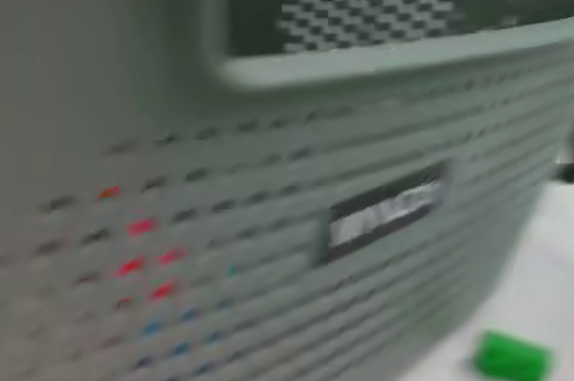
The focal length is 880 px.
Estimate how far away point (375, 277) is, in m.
0.274
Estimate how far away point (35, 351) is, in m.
0.179
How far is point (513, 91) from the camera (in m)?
0.294
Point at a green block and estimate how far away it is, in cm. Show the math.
Pixel: (505, 358)
Endpoints: (477, 349), (548, 373)
Apparent size = sqrt((548 - 477)^2 + (373 - 349)^2) = 75 px
Real size ≈ 3.1 cm
Distance from the camera = focal length * real size / apparent size = 880 * 3.1 / 75 = 36.4 cm
